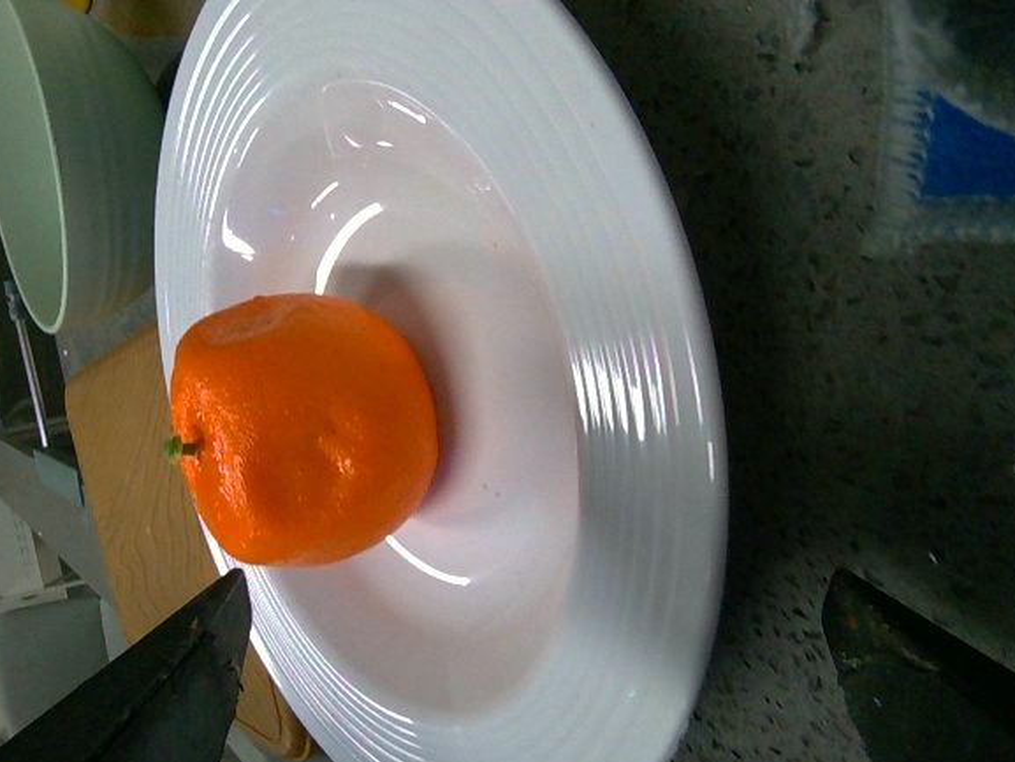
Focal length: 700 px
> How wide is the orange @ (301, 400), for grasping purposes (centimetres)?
6.2 cm.
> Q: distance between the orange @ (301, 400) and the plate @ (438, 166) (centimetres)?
6.1 cm.
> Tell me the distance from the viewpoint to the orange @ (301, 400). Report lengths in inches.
6.0 in.
